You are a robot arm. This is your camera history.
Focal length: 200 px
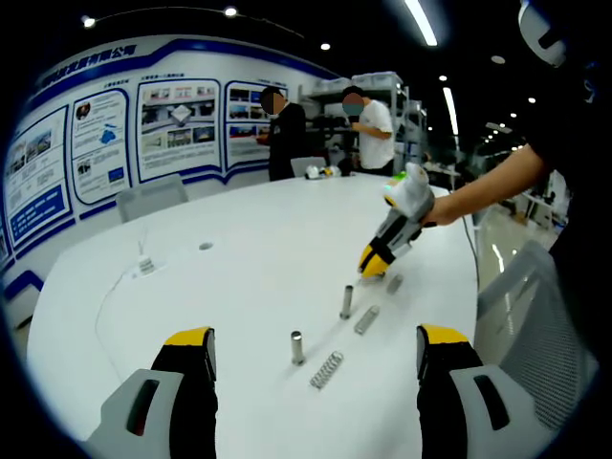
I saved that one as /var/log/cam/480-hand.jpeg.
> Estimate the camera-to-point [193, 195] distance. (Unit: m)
1.93 m or so.
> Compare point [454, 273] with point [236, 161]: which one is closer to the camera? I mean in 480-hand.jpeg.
Point [454, 273].
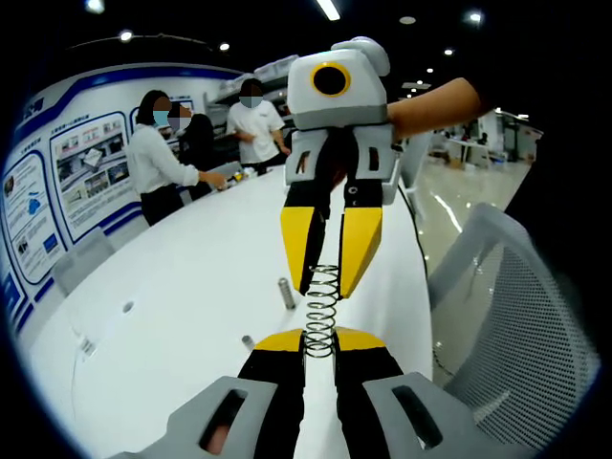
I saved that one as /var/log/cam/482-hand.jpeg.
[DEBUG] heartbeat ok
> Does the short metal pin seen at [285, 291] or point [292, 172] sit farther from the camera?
The short metal pin seen at [285, 291] is deeper.
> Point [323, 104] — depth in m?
Roughly 0.13 m.
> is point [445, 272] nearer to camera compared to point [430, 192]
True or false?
True
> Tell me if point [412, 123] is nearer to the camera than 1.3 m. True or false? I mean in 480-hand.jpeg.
False
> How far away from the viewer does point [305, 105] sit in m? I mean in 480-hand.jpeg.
Looks like 2.67 m.
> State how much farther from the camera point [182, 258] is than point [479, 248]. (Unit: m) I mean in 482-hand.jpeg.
Looks like 0.28 m.
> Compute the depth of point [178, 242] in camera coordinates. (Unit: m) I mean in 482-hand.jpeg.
I'd estimate 0.59 m.
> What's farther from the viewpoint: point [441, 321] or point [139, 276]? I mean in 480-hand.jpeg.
That would be point [139, 276].
